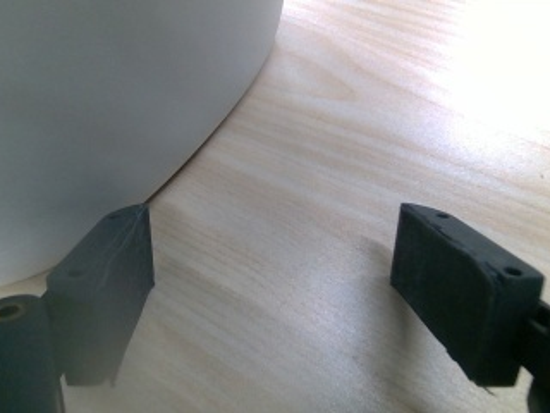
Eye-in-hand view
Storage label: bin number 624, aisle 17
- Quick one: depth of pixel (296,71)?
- The distance between the lens and pixel (296,71) is 6.1in.
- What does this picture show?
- Two dark gripper fingers are held open over a pale wood-grain surface, with a large, smooth grey-white curved object at the upper left.
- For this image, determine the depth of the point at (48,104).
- The range from the camera to the point at (48,104) is 3.2in.
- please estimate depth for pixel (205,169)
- The depth of pixel (205,169) is 5.0in.
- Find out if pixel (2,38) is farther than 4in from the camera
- No
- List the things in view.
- Two dark gripper fingers, a curved grey-white object, a wood-grain surface
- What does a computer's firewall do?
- It monitors network traffic and blocks connections that its rules don't allow.
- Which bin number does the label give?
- The label gives bin number 624.
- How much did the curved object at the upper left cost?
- Can't tell from the photo
